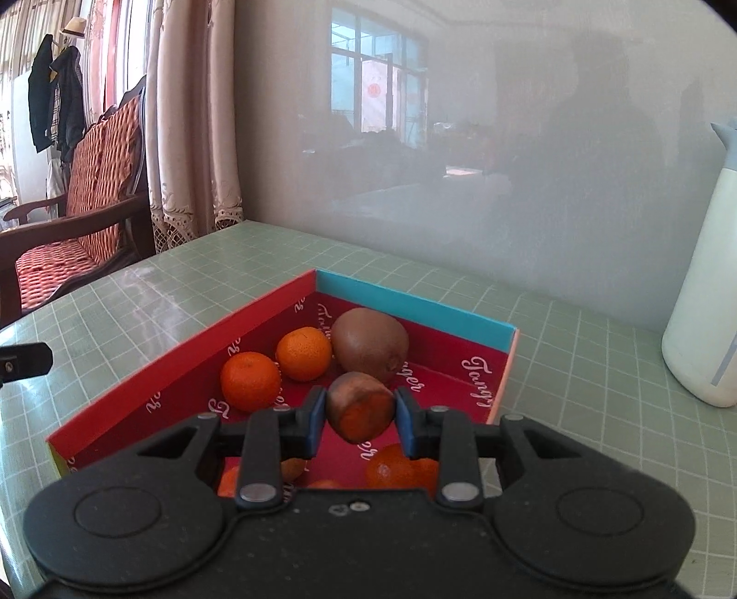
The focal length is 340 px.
From the camera, how far is the brown kiwi at [370, 346], in inches? Number only.
Answer: 9.0
What's the distance from my viewpoint to the spot at [223, 378], in inches? Number only.
Answer: 8.2
What distance is there between the spot at [568, 159] and the shallow red box at [175, 364], in inches? Number only.
Answer: 17.0
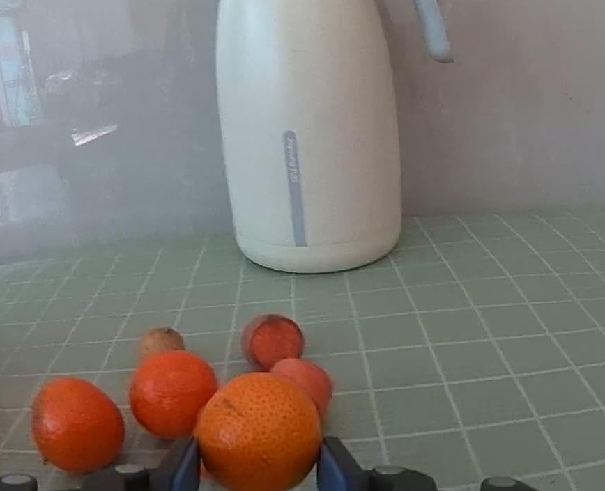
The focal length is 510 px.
From the camera, how far is the spot at [86, 321], in inches? Number only.
Answer: 13.1
What's the distance from my viewpoint to the white jug at [310, 89], in inches? Number only.
Answer: 12.8
What distance is there between the spot at [58, 474] and the spot at [173, 334], in inches? Number only.
Answer: 3.8
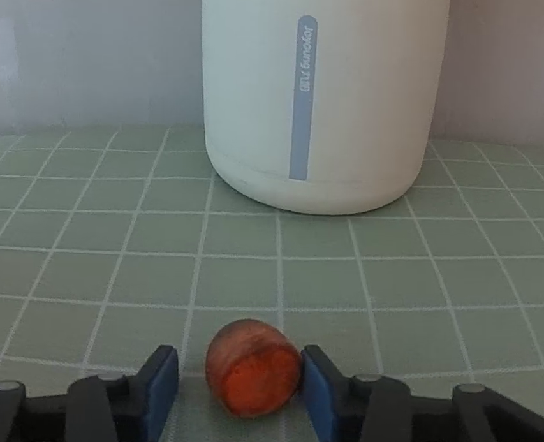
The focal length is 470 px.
From the camera, how far is the tall white thermos jug at [326, 23], in inches? Number only.
Answer: 7.5
What's the distance from my viewpoint to the spot at [151, 53], in inches? Number only.
Answer: 12.9
What distance is there between the spot at [248, 297] and the tall white thermos jug at [326, 23], in inches? Number only.
Answer: 4.8
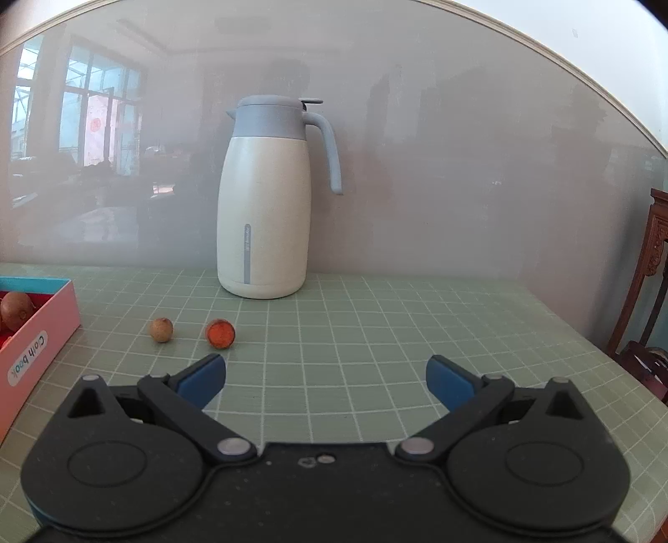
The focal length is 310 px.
From the camera, how far is the thermos jug at [267, 201], in inches? Number only.
Answer: 14.4
What's the distance from my viewpoint to the small tan fruit at [161, 329], in inches? Number only.
Answer: 11.3
What distance is there between the spot at [162, 326] and the small tan fruit at [161, 329], in inches? Number only.
Answer: 0.1
